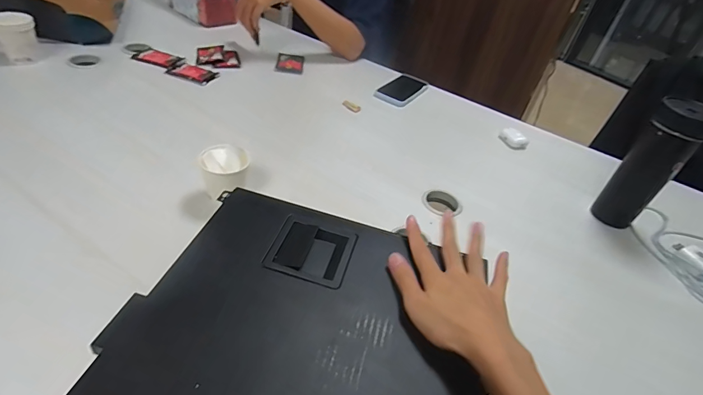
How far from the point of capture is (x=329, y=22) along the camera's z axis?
3.190 ft

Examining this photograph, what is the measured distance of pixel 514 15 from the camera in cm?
159.8

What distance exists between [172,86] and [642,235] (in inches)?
37.96

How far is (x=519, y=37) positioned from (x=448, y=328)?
1.622 m

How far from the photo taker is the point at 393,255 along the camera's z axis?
0.417 metres

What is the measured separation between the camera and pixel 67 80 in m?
0.838

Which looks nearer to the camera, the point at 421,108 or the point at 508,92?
the point at 421,108

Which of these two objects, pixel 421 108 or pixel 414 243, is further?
pixel 421 108

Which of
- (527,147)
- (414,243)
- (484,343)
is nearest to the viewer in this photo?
(484,343)

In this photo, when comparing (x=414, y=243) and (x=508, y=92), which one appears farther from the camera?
(x=508, y=92)

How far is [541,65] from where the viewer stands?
5.363ft

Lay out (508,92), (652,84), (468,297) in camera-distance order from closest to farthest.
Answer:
(468,297) < (652,84) < (508,92)

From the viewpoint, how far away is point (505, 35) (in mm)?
1641

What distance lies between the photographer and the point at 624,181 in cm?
66.0

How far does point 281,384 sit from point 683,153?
664mm

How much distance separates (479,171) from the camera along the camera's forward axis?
79.9 cm

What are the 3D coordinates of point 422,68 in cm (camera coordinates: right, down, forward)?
(33.6, -60.5, 184.3)

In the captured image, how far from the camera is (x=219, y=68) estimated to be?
916 mm

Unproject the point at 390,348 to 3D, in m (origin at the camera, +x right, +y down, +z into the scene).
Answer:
(0.035, 0.135, 0.351)

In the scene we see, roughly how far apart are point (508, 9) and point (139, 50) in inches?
54.70

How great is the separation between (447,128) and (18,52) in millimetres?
899

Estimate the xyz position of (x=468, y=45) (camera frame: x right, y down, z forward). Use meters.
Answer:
(0.518, -0.670, 1.731)

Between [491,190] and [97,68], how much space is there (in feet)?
2.841
